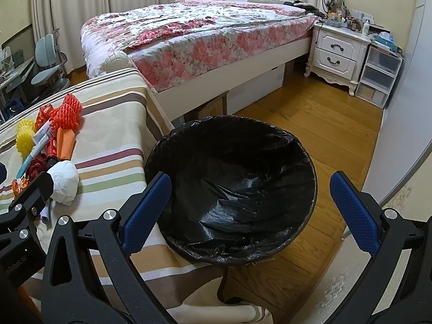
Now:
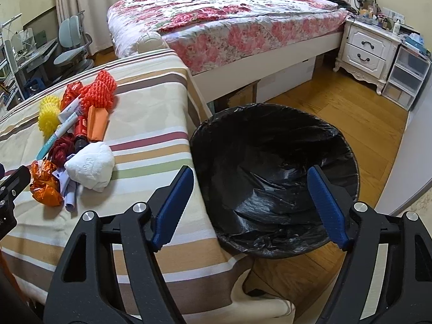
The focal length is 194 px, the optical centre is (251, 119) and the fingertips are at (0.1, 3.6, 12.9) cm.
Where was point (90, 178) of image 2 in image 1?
[59, 193]
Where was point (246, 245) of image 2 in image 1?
[204, 253]
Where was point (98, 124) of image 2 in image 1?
[66, 144]
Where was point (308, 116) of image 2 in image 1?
[264, 125]
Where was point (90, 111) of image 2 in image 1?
[58, 133]
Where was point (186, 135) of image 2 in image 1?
[140, 151]
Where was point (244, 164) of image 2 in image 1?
[208, 177]
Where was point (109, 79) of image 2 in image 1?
[74, 102]
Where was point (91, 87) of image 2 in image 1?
[59, 110]
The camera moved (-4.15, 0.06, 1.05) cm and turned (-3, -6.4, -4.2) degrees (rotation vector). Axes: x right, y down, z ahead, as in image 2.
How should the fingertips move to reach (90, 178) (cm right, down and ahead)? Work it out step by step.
Match in image 1: (59, 193)
Lens distortion: too large to triangulate
Estimated depth ≈ 12.9 cm
Right of the camera ≈ -15.2 cm
Down from the camera ≈ 5.6 cm
Offset = (right, down, depth) - fingertips = (-15.2, 5.6, 12.9) - (0.1, 3.6, 12.9) = (-15.3, 2.0, 0.0) cm
Between the fingers? no
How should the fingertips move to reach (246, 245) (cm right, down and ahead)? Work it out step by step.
Match in image 1: (204, 253)
Lens distortion: too large to triangulate
Estimated depth ≈ 19.2 cm
Right of the camera ≈ -0.6 cm
Down from the camera ≈ 14.7 cm
Offset = (right, down, depth) - fingertips = (-0.6, 14.7, 19.2) - (0.1, 3.6, 12.9) = (-0.7, 11.1, 6.3) cm
Between the fingers? no
